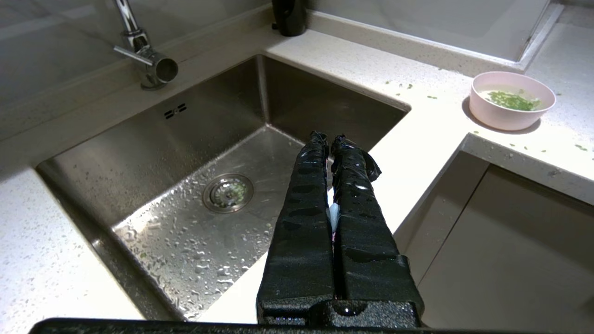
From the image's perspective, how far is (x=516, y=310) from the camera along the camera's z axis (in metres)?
0.66

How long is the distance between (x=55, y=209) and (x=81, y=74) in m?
0.29

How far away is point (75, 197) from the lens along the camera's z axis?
1.759 feet

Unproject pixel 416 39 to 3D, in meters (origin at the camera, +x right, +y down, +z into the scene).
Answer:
(0.248, -0.280, 0.637)

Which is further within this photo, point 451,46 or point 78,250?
point 451,46

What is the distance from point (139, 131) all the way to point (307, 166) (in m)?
0.56

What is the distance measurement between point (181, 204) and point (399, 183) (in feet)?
1.57

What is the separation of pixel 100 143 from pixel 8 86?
0.16m

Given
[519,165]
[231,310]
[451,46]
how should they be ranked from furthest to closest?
1. [451,46]
2. [519,165]
3. [231,310]

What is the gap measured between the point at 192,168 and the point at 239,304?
0.48m

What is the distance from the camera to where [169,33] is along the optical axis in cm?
65.3

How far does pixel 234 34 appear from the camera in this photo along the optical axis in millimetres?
756

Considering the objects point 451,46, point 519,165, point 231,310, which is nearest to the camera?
point 231,310

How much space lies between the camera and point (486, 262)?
628 mm

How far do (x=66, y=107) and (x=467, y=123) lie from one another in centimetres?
71.4

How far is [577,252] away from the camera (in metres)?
0.49

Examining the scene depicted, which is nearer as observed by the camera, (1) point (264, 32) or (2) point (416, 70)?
(2) point (416, 70)

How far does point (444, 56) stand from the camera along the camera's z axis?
0.61m

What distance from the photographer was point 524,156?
453 mm

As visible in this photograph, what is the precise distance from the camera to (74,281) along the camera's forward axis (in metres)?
0.34

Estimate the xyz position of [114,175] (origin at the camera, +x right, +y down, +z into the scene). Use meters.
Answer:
(-0.358, 0.008, 0.580)

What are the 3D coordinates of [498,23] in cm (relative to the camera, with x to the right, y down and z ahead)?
(35.5, -26.5, 53.7)

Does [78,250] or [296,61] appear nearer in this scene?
[78,250]
